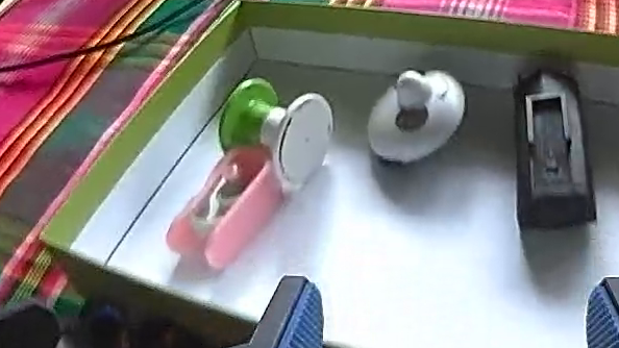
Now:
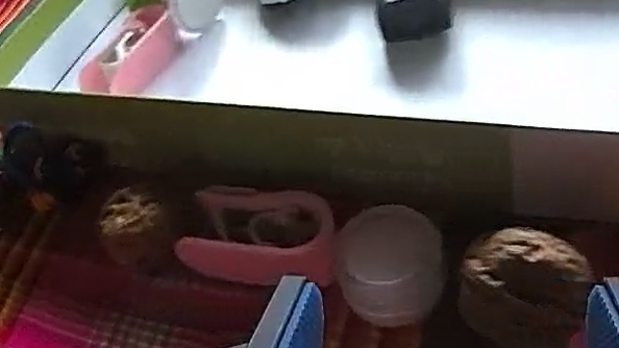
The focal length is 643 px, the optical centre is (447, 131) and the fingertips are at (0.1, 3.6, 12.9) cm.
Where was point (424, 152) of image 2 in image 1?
out of view
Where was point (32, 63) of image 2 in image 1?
[109, 200]
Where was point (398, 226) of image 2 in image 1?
out of view
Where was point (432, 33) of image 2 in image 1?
[574, 225]
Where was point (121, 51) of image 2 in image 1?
[214, 203]
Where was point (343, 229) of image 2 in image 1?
out of view
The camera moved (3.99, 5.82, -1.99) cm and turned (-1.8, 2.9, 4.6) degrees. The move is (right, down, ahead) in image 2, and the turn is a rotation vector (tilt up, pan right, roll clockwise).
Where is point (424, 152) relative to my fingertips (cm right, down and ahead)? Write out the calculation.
In image 1: out of view, so can't triangulate
Depth: about 16.5 cm
Right of the camera = (x - centre x) * depth / focal length = (424 - 447) * 16.5 / 643 = -0.6 cm
Down from the camera = (y - centre y) * depth / focal length = (152 - 131) * 16.5 / 643 = 0.5 cm
From the fingertips = (right, down, depth) - fingertips = (-0.6, 0.5, 16.5) - (0.1, 3.6, 12.9) = (-0.7, -3.1, 3.6) cm
Between the fingers? no
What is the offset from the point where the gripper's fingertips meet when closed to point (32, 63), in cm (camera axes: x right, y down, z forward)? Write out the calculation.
In image 1: (109, 200)
Lens distortion: too large to triangulate
Depth: about 22.8 cm
Right of the camera: about -17.4 cm
Down from the camera: about -2.9 cm
From the fingertips = (right, down, depth) - fingertips = (-17.4, -2.9, 22.8) - (0.1, 3.6, 12.9) = (-17.5, -6.5, 9.9) cm
Between the fingers? no
